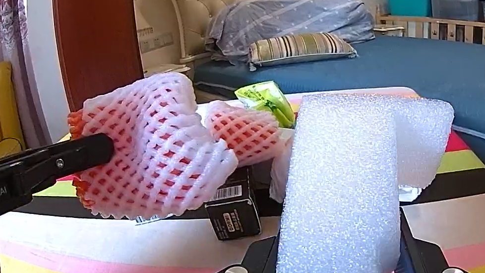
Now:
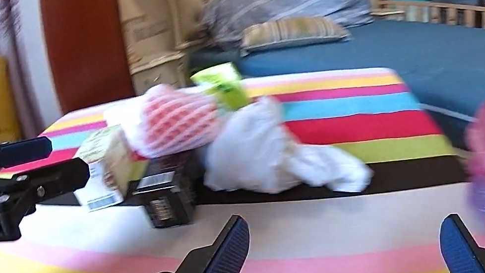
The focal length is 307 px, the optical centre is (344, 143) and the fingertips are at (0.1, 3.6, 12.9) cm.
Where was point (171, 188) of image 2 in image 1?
[246, 201]
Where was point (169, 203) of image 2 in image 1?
[238, 216]
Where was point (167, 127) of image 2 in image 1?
[237, 143]
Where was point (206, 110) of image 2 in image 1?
[273, 127]
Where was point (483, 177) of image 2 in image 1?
out of view
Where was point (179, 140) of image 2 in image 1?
[248, 155]
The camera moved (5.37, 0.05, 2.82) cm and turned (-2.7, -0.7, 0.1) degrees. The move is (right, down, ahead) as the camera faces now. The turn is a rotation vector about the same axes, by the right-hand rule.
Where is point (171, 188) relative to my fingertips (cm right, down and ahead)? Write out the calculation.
Match in image 1: (246, 201)
Lens distortion: too large to triangulate
Estimated depth ~ 19.7 cm
Right of the camera ~ -12.6 cm
Down from the camera ~ 3.3 cm
From the fingertips = (right, down, depth) - fingertips = (-12.6, 3.3, 19.7) - (0.1, 3.6, 12.9) = (-12.7, -0.3, 6.8) cm
Is that point where the fingertips would close? no
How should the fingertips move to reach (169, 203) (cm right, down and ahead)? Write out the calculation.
Match in image 1: (238, 216)
Lens distortion: too large to triangulate
Estimated depth ~ 20.1 cm
Right of the camera ~ -13.2 cm
Down from the camera ~ 4.5 cm
From the fingertips = (right, down, depth) - fingertips = (-13.2, 4.5, 20.1) - (0.1, 3.6, 12.9) = (-13.3, 0.9, 7.2) cm
Is that point where the fingertips would close? no
